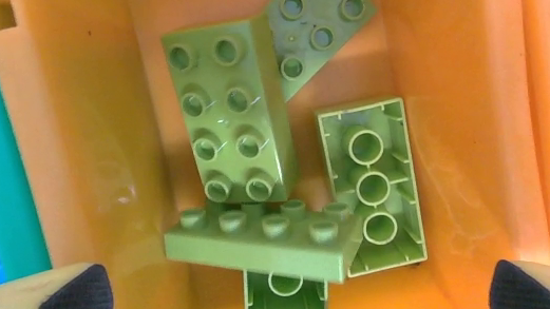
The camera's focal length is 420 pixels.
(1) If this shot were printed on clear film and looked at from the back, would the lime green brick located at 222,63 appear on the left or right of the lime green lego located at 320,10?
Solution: Right.
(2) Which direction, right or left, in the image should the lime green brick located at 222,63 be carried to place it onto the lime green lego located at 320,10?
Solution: Right.
